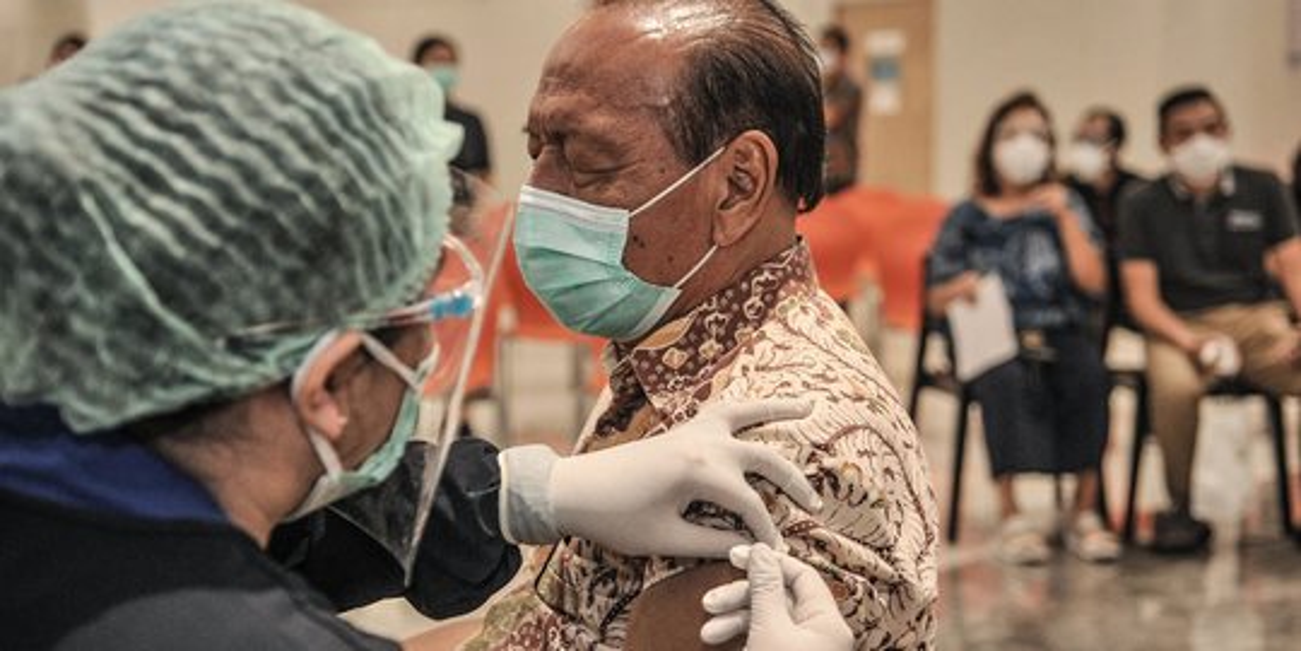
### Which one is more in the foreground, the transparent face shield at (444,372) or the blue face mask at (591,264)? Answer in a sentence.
Of the transparent face shield at (444,372) and the blue face mask at (591,264), the camera is closer to the transparent face shield.

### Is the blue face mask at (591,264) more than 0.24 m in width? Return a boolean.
False

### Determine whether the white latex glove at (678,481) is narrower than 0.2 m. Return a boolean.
True

